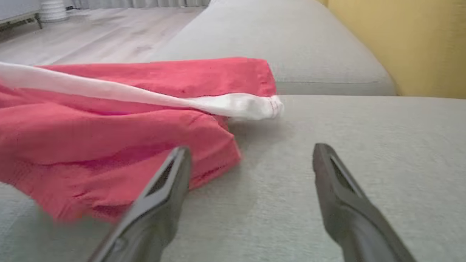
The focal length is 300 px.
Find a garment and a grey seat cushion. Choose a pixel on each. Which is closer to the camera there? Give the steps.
Garment: pixel (65, 131), depth ≈ 16.1 cm
Grey seat cushion: pixel (278, 29), depth ≈ 80.3 cm
Depths: 16.1 < 80.3
Closer: garment
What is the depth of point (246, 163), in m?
0.271
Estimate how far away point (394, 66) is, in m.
0.654
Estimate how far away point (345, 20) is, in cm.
109.1
